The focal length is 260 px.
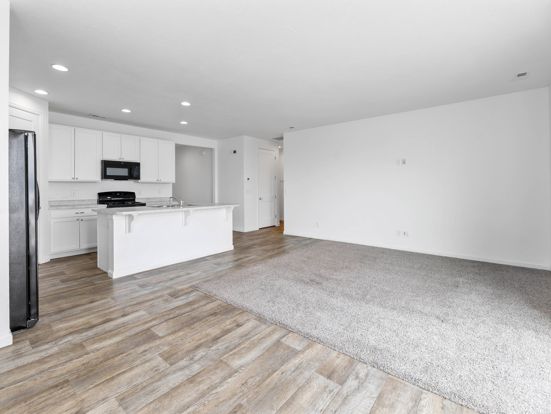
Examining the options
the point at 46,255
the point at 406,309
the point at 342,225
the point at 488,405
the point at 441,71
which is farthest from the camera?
the point at 342,225

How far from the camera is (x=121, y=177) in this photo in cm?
538

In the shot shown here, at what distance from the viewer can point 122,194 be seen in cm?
570

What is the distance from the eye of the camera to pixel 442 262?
4367 millimetres

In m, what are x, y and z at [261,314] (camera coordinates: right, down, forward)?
(-0.14, 1.04, 2.52)

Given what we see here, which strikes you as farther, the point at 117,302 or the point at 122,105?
the point at 122,105

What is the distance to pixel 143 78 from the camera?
3.35 metres

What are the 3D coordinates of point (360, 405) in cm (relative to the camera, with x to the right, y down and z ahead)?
(48, 111, 148)

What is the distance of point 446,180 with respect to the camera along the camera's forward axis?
184 inches

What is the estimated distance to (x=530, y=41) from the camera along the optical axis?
8.73 feet

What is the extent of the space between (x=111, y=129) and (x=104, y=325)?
477 centimetres

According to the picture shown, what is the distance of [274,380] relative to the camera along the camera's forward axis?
1.67 meters

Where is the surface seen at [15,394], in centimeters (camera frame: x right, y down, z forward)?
(-153, 110, 151)

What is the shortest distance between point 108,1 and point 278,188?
743cm

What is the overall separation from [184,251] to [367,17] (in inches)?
154

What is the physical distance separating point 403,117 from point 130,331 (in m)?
5.40

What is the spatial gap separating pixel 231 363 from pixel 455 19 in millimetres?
3297

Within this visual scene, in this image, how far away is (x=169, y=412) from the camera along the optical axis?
4.61 ft

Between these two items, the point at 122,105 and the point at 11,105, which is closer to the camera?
the point at 11,105

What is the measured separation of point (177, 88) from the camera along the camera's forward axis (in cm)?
370

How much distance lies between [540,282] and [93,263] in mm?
6371

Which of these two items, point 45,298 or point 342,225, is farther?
point 342,225

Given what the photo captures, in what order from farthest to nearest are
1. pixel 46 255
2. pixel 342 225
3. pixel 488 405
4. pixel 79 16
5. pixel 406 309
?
1. pixel 342 225
2. pixel 46 255
3. pixel 406 309
4. pixel 79 16
5. pixel 488 405
